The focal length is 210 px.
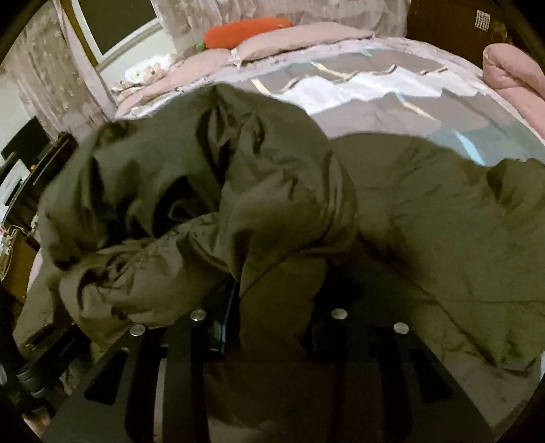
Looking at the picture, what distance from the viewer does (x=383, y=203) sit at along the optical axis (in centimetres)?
13.3

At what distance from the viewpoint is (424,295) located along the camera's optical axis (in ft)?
0.32

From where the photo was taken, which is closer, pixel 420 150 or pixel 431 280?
pixel 431 280

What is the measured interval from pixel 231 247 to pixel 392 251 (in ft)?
0.33

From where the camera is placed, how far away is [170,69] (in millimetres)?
719

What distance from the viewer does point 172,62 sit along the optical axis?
0.71m

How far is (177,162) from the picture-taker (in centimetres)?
13.1

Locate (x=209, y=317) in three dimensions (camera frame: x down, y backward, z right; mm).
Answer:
(38, -74, -24)

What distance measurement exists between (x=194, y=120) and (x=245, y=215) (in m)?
0.09

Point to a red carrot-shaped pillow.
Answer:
(245, 30)

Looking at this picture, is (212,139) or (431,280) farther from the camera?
(212,139)

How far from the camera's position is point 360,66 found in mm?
379

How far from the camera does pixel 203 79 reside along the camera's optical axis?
0.71 meters

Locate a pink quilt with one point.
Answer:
(514,75)

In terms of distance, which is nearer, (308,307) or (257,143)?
(308,307)

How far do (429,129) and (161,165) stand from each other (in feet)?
1.00

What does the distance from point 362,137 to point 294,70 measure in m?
0.41

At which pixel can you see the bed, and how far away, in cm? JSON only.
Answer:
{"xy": [358, 89], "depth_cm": 29.8}

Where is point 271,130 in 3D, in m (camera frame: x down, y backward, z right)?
(-0.053, -0.114, 0.001)

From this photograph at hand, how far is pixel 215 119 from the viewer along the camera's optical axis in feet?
0.43
